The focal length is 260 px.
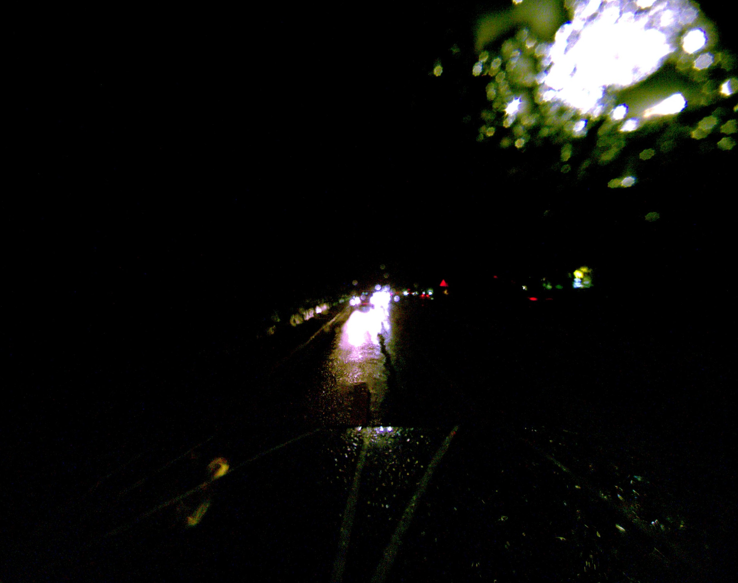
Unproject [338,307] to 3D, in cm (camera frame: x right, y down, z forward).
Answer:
(-278, 115, 2299)

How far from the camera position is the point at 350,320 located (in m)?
15.2

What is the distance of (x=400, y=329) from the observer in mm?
11357

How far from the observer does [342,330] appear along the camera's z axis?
11476mm

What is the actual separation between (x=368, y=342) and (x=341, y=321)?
647 centimetres

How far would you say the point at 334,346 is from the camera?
8.09 meters

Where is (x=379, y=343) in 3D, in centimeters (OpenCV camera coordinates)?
(28, 158, 836)

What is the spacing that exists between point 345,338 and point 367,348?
1992 mm

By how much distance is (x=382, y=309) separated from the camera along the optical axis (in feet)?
74.8

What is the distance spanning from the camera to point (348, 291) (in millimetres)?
40427

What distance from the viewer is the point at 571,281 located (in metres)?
63.3

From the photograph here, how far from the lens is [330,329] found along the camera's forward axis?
1170 cm

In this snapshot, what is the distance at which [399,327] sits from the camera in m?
11.6

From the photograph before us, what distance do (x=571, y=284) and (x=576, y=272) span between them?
8.73 meters

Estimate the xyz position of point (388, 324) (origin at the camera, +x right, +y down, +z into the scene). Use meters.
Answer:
(0.92, 1.49, 13.02)
